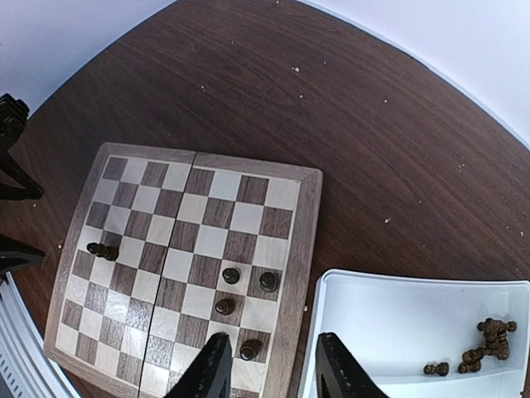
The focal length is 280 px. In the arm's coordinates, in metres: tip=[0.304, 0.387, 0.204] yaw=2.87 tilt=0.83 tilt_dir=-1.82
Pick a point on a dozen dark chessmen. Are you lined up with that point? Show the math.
Dozen dark chessmen: at (493, 329)
Going straight down, the gripper lands at: (281, 326)
Gap right in the image ≈ 0.243 m
Gap up in the image ≈ -0.039 m
Image right, in the arm's axes = (cos(yaw), sin(yaw)) = (cos(2.87), sin(2.87)) = (-0.963, 0.268)
Image up, in the arm's axes = (-sin(yaw), cos(yaw)) = (-0.268, -0.963)
Move = gap right * image right + gap up * image up = 0.243 * (-0.963, 0.268) + (-0.039) * (-0.268, -0.963) = (-0.224, 0.103) m
Target = tip + move = (0.304, 0.387) + (-0.224, 0.103) = (0.080, 0.490) m
Distance to move = sqrt((-0.224)^2 + 0.103^2) = 0.247 m
Lined up (within 0.02 m)? 0.247 >= 0.02, so no
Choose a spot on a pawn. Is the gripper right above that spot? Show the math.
Pawn: at (109, 253)
Going straight down, the gripper lands at: (281, 326)
Gap right in the image ≈ -0.177 m
Gap up in the image ≈ 0.064 m
Image right, in the arm's axes = (cos(yaw), sin(yaw)) = (cos(2.87), sin(2.87)) = (-0.963, 0.268)
Image up, in the arm's axes = (-sin(yaw), cos(yaw)) = (-0.268, -0.963)
Move = gap right * image right + gap up * image up = -0.177 * (-0.963, 0.268) + 0.064 * (-0.268, -0.963) = (0.153, -0.109) m
Target = tip + move = (0.304, 0.387) + (0.153, -0.109) = (0.457, 0.278) m
Distance to move = sqrt(0.153^2 + (-0.109)^2) = 0.188 m
Lined up (within 0.02 m)? 0.188 >= 0.02, so no
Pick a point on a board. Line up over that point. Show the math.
Board: at (186, 215)
Going straight down, the gripper lands at: (281, 326)
Gap right in the image ≈ -0.096 m
Gap up in the image ≈ 0.109 m
Image right, in the arm's axes = (cos(yaw), sin(yaw)) = (cos(2.87), sin(2.87)) = (-0.963, 0.268)
Image up, in the arm's axes = (-sin(yaw), cos(yaw)) = (-0.268, -0.963)
Move = gap right * image right + gap up * image up = -0.096 * (-0.963, 0.268) + 0.109 * (-0.268, -0.963) = (0.063, -0.131) m
Target = tip + move = (0.304, 0.387) + (0.063, -0.131) = (0.367, 0.256) m
Distance to move = sqrt(0.063^2 + (-0.131)^2) = 0.145 m
Lined up before moving (within 0.02 m)? 0.145 >= 0.02, so no
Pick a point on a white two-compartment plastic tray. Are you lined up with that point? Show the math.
White two-compartment plastic tray: at (400, 325)
Going straight down, the gripper lands at: (281, 326)
Gap right in the image ≈ 0.126 m
Gap up in the image ≈ -0.012 m
Image right, in the arm's axes = (cos(yaw), sin(yaw)) = (cos(2.87), sin(2.87)) = (-0.963, 0.268)
Image up, in the arm's axes = (-sin(yaw), cos(yaw)) = (-0.268, -0.963)
Move = gap right * image right + gap up * image up = 0.126 * (-0.963, 0.268) + (-0.012) * (-0.268, -0.963) = (-0.118, 0.045) m
Target = tip + move = (0.304, 0.387) + (-0.118, 0.045) = (0.186, 0.432) m
Distance to move = sqrt((-0.118)^2 + 0.045^2) = 0.126 m
Lined up (within 0.02 m)? 0.126 >= 0.02, so no
